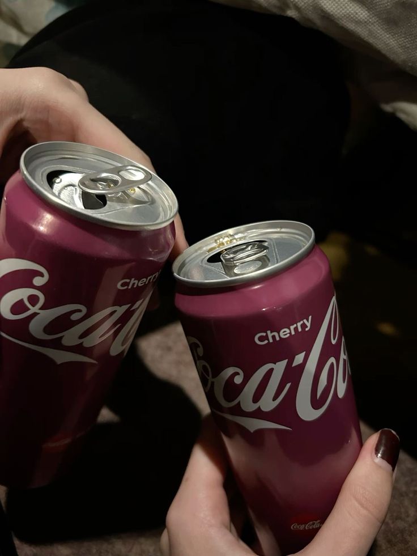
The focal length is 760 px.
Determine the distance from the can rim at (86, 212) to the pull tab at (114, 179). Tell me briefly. Estimated: 1.1 inches.
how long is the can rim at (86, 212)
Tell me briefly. About 2.0 inches.
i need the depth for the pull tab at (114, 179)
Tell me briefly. Somewhere near 10.1 inches.
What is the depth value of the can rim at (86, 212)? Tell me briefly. Maybe 9.2 inches.
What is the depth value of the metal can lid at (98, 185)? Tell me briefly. 9.9 inches.
